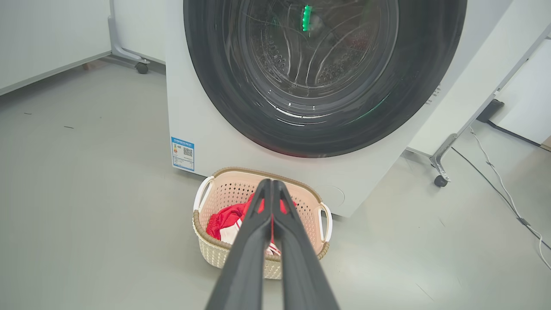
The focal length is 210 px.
less depth (the spot at column 127, row 167 vs the spot at column 407, row 230):
spot at column 127, row 167
less depth (the spot at column 158, row 171 vs the spot at column 484, row 94):
spot at column 158, row 171
less depth (the spot at column 455, row 42 vs the spot at column 232, row 41):
spot at column 455, row 42
distance from the spot at column 455, row 42 to the spot at column 432, row 206 (centimetres):
82
the spot at column 432, row 206 observed depth (centimetres):
93
3D dist the spot at column 127, row 167 to the spot at column 158, row 171 (centimetres):
8
